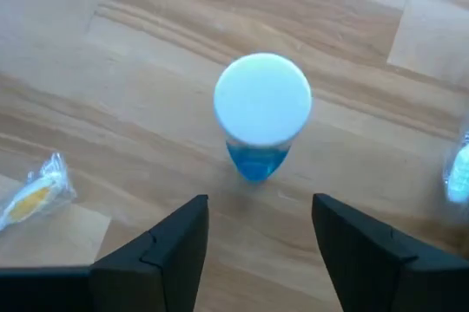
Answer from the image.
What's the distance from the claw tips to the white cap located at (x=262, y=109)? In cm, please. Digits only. 5.4
